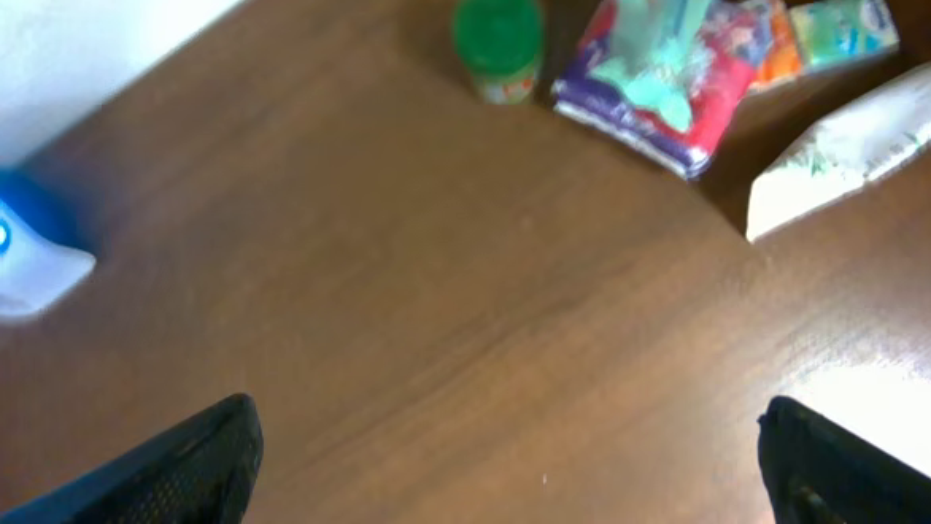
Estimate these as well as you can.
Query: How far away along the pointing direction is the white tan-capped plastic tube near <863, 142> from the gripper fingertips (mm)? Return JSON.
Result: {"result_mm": 331}
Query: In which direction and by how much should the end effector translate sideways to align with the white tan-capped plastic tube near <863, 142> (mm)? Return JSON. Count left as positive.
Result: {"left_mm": -283}
